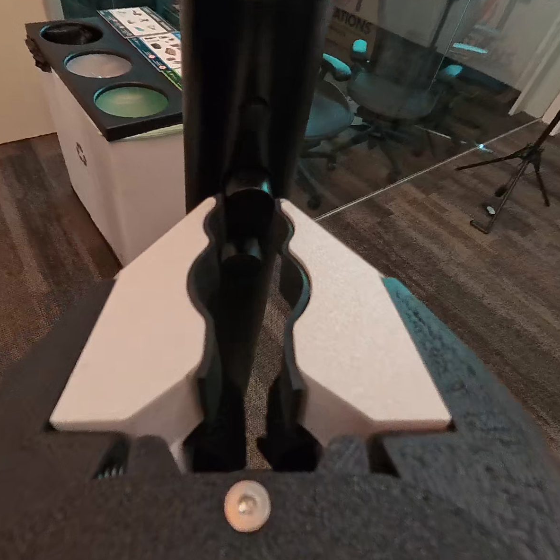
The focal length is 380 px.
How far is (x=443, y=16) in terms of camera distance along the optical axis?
82.99 inches

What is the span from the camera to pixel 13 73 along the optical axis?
176.2cm

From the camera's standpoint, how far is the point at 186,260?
10.0 centimetres

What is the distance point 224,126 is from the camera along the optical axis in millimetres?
126

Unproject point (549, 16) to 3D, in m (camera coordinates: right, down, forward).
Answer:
(1.900, -1.879, 2.657)

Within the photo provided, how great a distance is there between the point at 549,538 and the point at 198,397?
54 millimetres

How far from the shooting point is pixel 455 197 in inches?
91.55

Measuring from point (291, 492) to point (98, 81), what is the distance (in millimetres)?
1342

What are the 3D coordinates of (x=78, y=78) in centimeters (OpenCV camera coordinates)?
(-62.5, -62.8, 107.9)

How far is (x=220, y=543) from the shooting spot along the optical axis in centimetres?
4.9

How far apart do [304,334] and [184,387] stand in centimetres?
2.6

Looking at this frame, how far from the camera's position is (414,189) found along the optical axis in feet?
7.59

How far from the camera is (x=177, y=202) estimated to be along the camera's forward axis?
1297mm

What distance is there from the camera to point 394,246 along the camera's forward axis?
1.98 m

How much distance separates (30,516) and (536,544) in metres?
0.07

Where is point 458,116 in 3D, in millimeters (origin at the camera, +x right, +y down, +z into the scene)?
(1366, -1281, 2926)

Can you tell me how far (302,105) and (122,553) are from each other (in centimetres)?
12.7
